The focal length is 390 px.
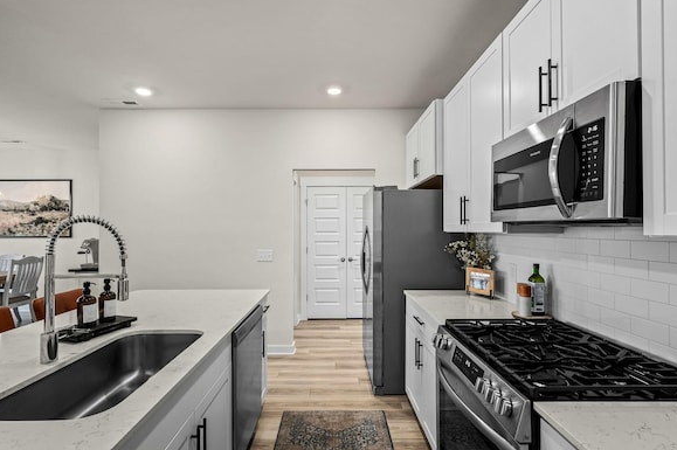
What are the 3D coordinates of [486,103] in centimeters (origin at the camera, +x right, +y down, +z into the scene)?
(82, -67, 219)

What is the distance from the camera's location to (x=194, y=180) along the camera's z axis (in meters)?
4.23

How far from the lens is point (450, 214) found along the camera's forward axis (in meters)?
2.86

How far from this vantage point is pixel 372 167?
13.9 feet

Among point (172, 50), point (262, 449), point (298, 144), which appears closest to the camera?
point (262, 449)

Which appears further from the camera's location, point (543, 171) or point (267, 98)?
point (267, 98)

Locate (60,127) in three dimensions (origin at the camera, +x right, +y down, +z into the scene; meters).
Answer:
(-3.51, -1.22, 4.92)

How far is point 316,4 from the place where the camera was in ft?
7.57

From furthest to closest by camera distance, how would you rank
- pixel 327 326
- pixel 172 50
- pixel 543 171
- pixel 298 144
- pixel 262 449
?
pixel 327 326, pixel 298 144, pixel 172 50, pixel 262 449, pixel 543 171

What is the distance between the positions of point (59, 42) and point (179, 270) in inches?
91.1

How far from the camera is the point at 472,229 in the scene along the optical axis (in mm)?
2484

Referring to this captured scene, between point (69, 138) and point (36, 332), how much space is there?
188 inches

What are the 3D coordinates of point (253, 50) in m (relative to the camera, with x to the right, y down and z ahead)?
(-0.63, -1.28, 2.90)

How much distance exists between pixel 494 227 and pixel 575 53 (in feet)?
3.26

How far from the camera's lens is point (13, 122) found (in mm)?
4671

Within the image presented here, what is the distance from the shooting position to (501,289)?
273 centimetres

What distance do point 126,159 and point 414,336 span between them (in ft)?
11.5

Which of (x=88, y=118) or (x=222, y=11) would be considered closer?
(x=222, y=11)

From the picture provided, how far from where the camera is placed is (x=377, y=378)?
3.13 meters

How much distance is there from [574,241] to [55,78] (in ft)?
13.7

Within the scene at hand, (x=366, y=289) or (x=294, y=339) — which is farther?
(x=294, y=339)

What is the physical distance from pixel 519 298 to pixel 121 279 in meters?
1.95

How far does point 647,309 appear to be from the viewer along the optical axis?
1.44m
